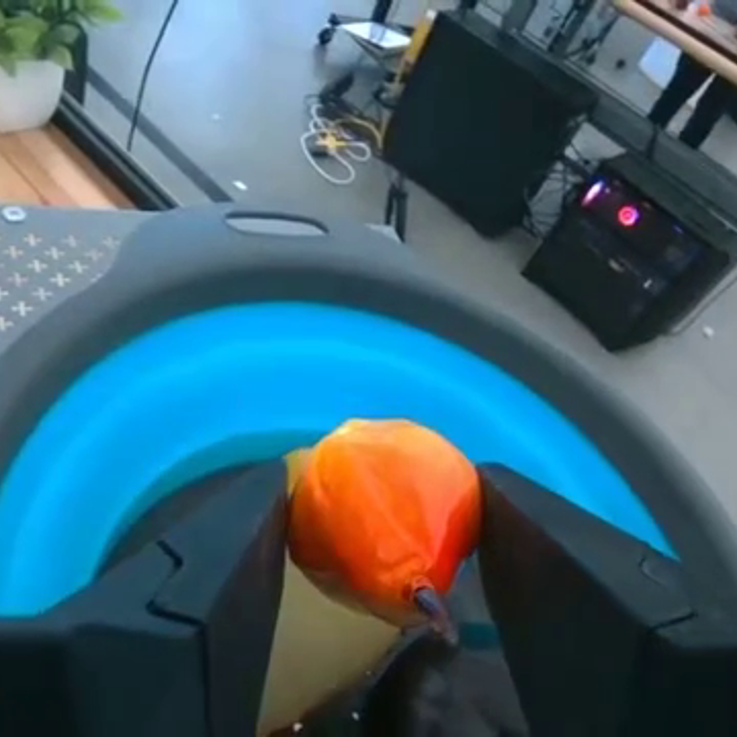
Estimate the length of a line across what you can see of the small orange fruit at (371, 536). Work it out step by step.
Physical size ≈ 2.9 cm
Edges: (351, 607), (405, 421)
Size in the image = √((405 − 351)² + (607 − 421)²) = 194 px
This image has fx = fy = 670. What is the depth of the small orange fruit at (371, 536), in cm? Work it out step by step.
Distance from the camera = focal length × physical size ÷ size in the image = 670 × 2.9 ÷ 194 = 10.0 cm
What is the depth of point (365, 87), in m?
2.854
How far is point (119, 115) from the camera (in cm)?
220.2
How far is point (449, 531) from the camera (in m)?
0.095
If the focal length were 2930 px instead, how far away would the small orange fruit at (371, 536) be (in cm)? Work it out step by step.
Distance from the camera = focal length × physical size ÷ size in the image = 2930 × 2.9 ÷ 194 = 43.8 cm
